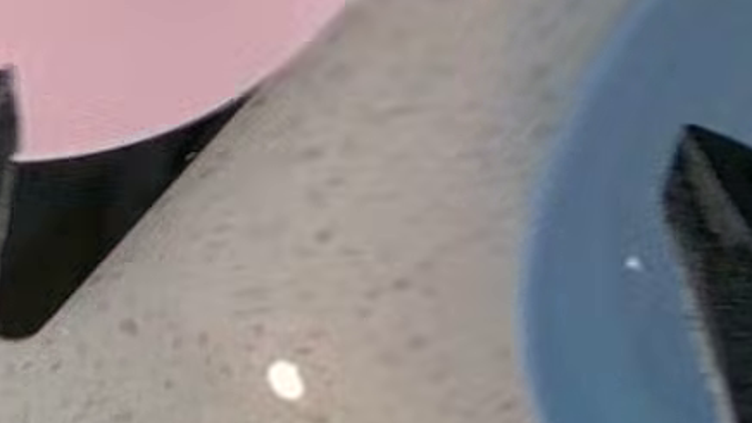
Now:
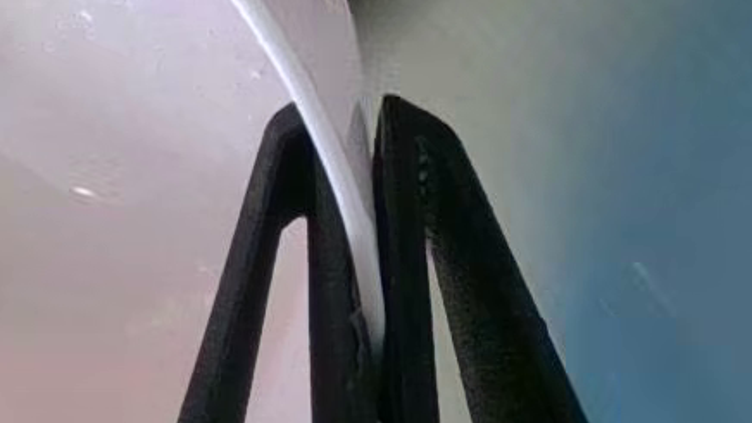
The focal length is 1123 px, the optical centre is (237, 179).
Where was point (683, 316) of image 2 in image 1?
[623, 269]
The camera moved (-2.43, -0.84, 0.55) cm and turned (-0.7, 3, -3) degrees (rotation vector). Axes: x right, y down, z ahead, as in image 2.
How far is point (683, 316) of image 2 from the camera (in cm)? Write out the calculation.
Match in image 1: (623, 269)
Lens distortion: small
With the camera's turn undone = (623, 269) rotated by (0.7, -3, 3) degrees = (553, 272)
Shift in x = 553 - 683 = -130 px
Pixels from centre = 553 - 237 = 316 px
Depth = (focal length * move right - pixels from centre * move ahead) / shift = (1123 * (-2.43) - 316 * 0.55) / (-130) = (-2728.89 - 173.8) / (-130) = -2902.69 / (-130) = 22.3 cm
